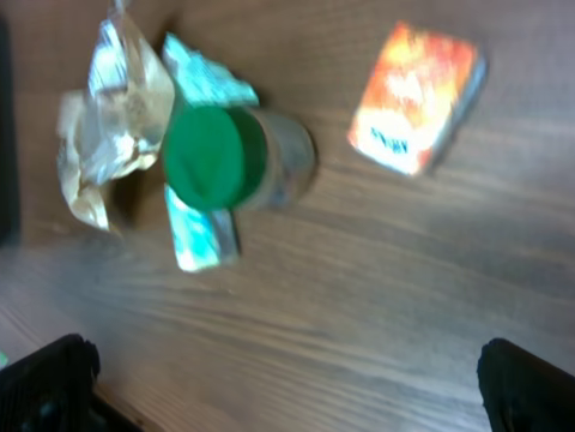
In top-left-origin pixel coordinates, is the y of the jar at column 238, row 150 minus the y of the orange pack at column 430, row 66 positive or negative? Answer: positive
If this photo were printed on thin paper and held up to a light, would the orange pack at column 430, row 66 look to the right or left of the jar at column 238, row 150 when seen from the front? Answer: right
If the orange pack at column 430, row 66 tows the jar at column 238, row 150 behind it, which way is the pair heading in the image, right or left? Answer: right
